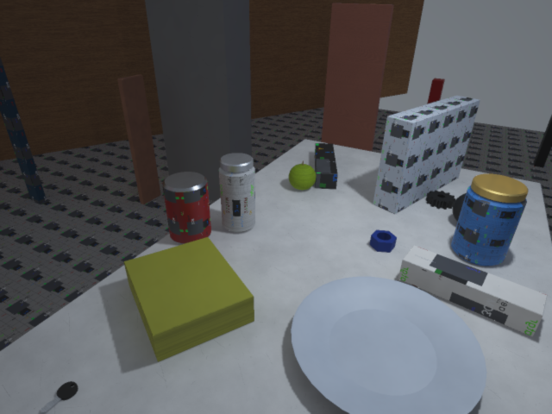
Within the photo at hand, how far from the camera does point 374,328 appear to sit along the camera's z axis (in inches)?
19.35

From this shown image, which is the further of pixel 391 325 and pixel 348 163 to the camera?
pixel 348 163

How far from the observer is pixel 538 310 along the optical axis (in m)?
0.48

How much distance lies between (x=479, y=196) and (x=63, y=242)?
2.21m

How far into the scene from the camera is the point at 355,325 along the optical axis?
49.5cm

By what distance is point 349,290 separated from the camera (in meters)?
0.54

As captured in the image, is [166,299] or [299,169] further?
[299,169]

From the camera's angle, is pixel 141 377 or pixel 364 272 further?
pixel 364 272

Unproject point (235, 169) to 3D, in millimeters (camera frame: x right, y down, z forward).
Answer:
(-68, -63, 625)

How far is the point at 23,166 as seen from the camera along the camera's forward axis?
7.995 ft

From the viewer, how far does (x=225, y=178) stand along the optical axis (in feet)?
2.08

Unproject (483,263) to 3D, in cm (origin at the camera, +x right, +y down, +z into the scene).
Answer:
(33.6, 9.2, 60.8)

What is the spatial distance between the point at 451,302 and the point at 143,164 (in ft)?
7.42

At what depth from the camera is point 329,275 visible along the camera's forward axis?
1.932 feet

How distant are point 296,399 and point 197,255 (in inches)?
9.57

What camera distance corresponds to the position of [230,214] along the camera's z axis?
66.7cm

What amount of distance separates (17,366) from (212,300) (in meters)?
0.23
